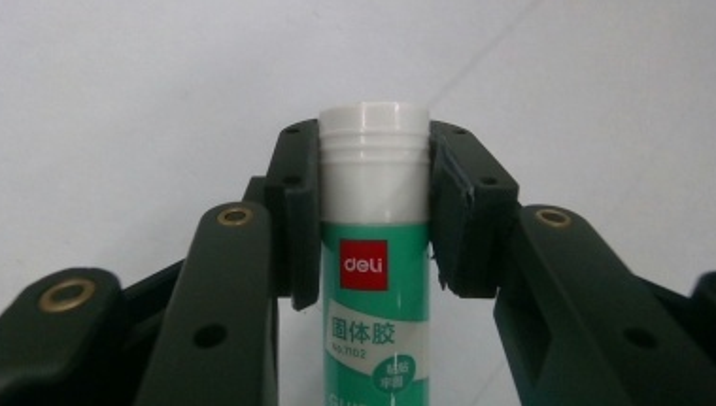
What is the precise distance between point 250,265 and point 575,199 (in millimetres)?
163

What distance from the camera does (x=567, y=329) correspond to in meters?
0.059

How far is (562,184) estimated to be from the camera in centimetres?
18.5

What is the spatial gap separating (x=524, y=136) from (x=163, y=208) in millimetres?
164

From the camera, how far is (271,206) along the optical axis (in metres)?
0.081

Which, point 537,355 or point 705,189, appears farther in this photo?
point 705,189

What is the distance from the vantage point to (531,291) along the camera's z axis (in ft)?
0.229

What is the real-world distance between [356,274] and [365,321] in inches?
0.40

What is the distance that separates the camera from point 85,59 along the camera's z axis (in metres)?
0.192

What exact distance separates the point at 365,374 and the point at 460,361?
0.088 meters

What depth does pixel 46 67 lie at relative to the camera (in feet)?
0.619

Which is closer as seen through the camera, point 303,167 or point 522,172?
point 303,167

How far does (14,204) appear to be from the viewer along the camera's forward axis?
16.6 centimetres

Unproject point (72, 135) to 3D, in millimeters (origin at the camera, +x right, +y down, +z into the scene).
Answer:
(-128, -31, 178)

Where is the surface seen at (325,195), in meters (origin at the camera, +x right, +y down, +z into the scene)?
(-0.008, -0.002, 0.095)

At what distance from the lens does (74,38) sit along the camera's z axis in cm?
19.5

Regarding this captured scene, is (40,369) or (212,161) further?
(212,161)

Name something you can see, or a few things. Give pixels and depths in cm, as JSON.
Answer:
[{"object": "glue stick", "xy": [376, 252], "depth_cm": 8.9}]
